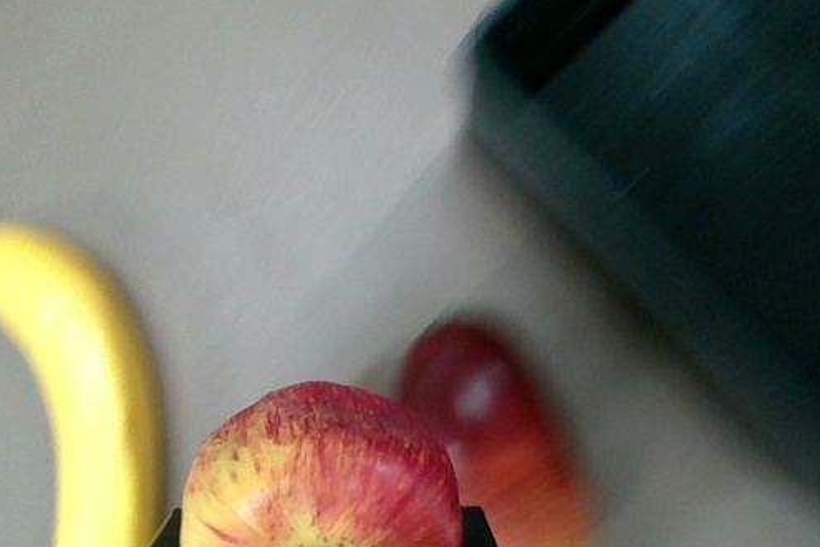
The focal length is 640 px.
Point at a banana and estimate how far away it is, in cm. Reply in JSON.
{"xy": [27, 277], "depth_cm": 25.6}
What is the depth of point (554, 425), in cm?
24.0
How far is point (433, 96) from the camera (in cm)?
28.5
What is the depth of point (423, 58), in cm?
28.5
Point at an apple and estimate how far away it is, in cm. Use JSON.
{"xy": [322, 531], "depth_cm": 13.2}
